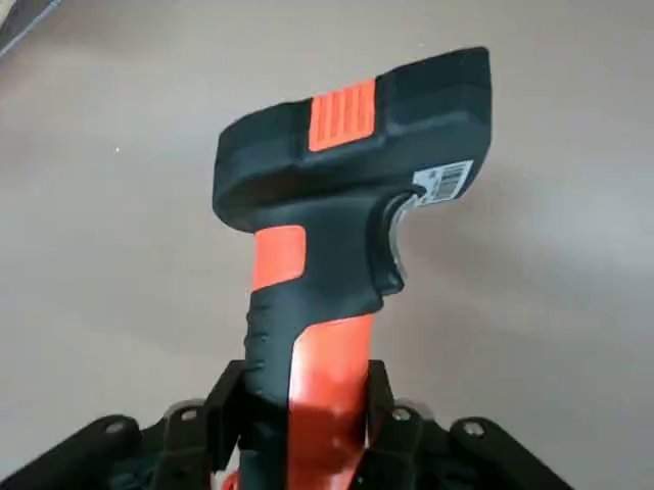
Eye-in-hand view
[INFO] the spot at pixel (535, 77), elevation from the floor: 0 cm.
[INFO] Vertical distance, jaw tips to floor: 17 cm.
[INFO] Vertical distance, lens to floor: 32 cm.
